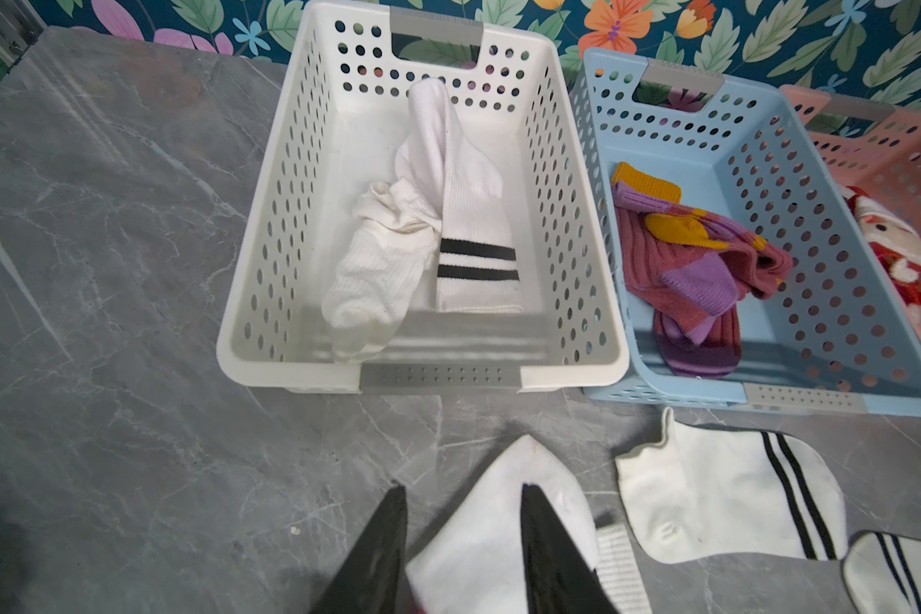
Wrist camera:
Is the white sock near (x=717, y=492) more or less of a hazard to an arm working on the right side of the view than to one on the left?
more
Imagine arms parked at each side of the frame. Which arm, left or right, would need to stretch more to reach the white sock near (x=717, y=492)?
left
